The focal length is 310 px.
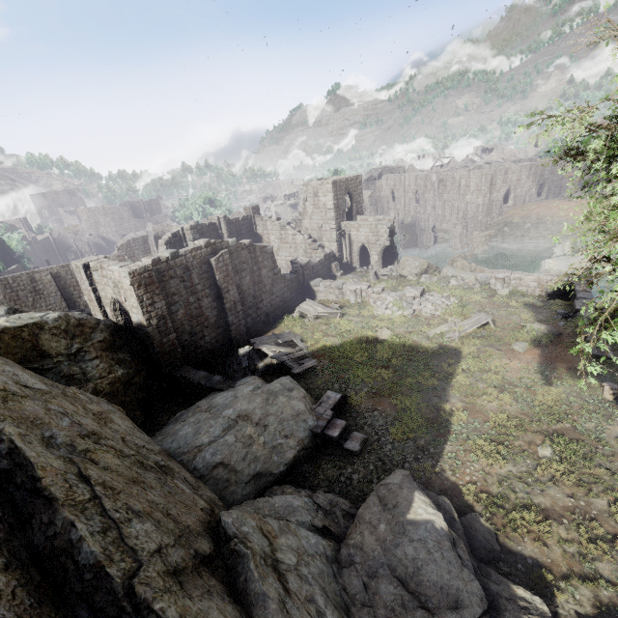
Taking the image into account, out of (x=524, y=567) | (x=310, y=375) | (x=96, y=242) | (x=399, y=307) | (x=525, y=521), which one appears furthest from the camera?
(x=96, y=242)

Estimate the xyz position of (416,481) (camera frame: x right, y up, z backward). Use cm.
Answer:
(358, -573, -1027)

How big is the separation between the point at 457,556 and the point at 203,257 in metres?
17.4

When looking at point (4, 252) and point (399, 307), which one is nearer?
point (399, 307)

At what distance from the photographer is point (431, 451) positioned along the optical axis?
442 inches

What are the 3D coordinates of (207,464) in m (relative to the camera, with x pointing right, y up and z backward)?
(-3.59, -5.50, -10.89)

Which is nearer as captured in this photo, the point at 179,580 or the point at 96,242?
the point at 179,580

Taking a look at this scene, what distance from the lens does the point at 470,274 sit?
28250 mm

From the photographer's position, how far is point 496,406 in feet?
41.3

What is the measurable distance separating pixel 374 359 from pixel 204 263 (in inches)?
454

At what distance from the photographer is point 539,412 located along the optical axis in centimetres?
1198

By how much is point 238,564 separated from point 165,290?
547 inches

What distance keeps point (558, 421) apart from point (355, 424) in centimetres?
749

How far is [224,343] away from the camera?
20906 mm

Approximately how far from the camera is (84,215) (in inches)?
3100

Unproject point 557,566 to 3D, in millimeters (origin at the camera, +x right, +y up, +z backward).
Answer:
(6107, -6321, -7590)

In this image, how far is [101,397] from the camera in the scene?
12.1 m

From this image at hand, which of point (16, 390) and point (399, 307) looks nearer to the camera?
point (16, 390)

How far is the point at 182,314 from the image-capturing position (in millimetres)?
17828

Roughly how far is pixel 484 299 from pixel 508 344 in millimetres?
6309

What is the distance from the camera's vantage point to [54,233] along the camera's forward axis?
251ft

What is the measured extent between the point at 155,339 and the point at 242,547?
12.5 m

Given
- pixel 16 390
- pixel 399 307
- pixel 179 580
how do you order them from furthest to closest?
1. pixel 399 307
2. pixel 16 390
3. pixel 179 580
